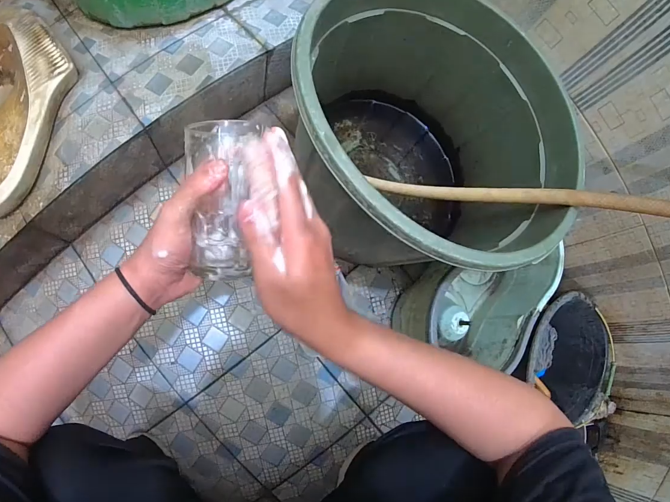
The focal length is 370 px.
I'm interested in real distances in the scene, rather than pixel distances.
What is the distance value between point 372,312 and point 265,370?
235 millimetres

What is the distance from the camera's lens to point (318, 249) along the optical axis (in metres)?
0.289

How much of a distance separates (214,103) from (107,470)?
575mm

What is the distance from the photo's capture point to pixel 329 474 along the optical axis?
648 mm

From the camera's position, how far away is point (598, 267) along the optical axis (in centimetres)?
61.3

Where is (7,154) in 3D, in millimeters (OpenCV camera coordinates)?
(-595, -182, 462)

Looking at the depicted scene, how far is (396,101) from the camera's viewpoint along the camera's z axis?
72.4 centimetres

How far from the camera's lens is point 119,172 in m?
0.546

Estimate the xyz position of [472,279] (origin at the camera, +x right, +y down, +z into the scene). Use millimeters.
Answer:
(304, 61, 770)

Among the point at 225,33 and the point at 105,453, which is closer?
the point at 105,453

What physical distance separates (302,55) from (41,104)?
1.442 ft

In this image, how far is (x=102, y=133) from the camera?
1.570 feet

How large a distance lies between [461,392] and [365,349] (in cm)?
9.2

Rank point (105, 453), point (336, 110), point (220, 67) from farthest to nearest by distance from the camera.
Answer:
point (336, 110) > point (220, 67) > point (105, 453)

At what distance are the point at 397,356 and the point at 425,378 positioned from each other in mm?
31

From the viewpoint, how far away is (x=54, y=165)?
45.1 centimetres

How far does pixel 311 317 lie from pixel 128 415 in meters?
0.542

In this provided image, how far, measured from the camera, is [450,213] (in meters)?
0.710

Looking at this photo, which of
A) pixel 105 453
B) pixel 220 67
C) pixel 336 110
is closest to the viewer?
pixel 105 453

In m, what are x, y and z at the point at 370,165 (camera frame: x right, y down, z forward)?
(0.074, -0.174, 0.741)

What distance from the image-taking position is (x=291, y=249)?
0.912 feet

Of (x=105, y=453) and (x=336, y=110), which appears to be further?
(x=336, y=110)
